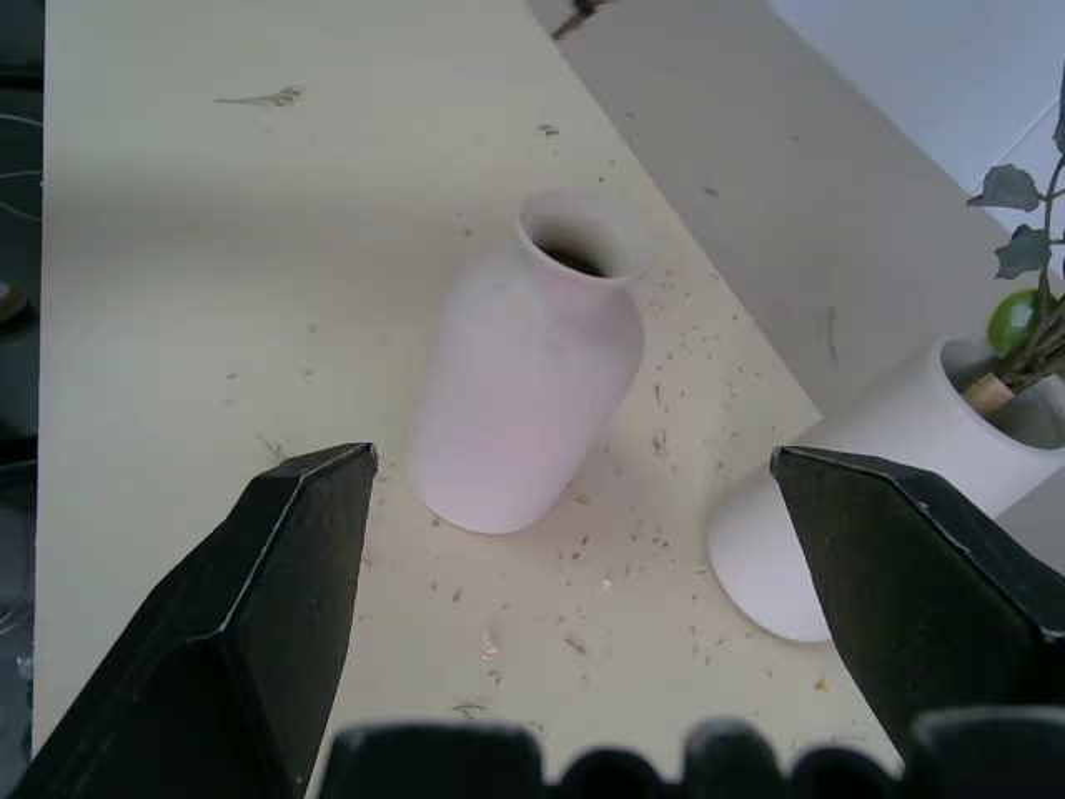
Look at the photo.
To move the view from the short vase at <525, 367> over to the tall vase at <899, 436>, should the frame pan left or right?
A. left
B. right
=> B
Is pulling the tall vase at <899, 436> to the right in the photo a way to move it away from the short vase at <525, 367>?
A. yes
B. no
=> A
